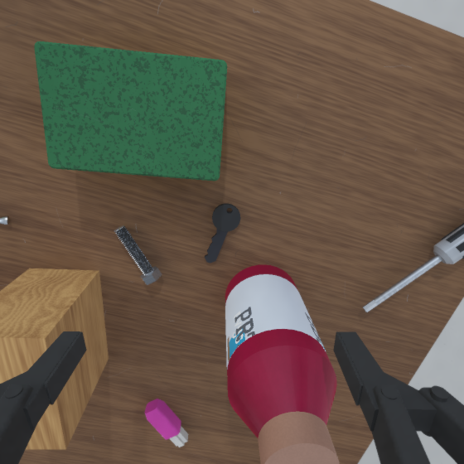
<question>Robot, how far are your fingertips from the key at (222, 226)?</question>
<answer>It's 3.8 inches.</answer>
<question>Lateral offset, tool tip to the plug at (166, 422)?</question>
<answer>That's 1.8 inches left.</answer>
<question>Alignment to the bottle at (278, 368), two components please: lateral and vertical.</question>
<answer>Move 1.2 inches right and 0.8 inches down to align with the bottle at (278, 368).</answer>
